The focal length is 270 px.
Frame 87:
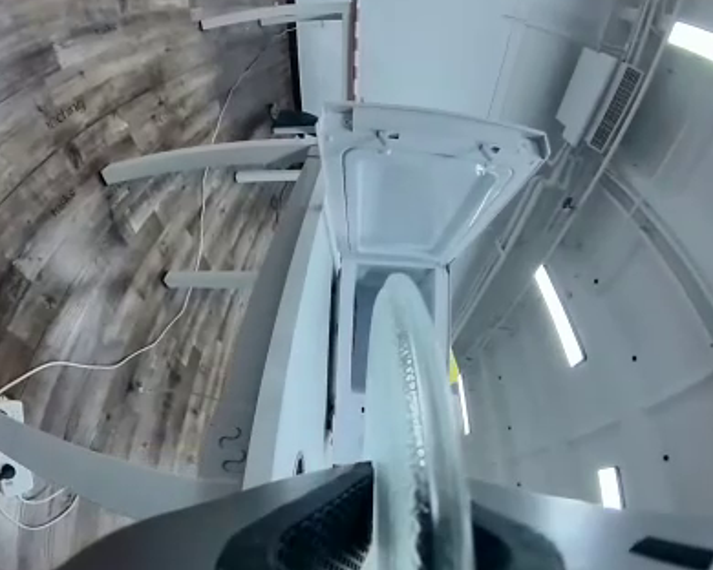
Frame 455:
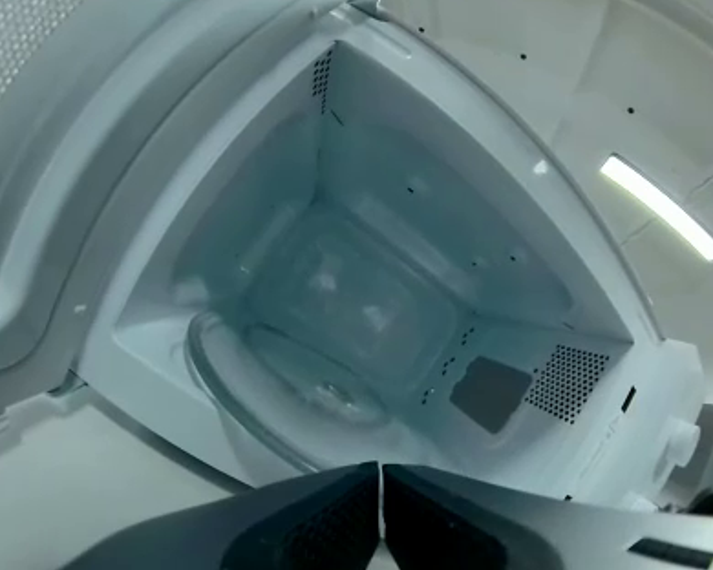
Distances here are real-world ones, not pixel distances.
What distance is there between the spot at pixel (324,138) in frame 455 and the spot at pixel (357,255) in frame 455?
0.6 ft
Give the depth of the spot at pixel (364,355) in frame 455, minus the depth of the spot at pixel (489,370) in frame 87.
-15.2 ft
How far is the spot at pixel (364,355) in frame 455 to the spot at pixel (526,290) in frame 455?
0.7 ft
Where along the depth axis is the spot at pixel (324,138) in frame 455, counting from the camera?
0.7 ft
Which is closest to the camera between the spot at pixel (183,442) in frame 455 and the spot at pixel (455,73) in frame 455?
The spot at pixel (183,442) in frame 455
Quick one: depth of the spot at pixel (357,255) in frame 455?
1.2 ft
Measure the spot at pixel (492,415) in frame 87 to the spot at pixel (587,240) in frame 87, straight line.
12.1 ft
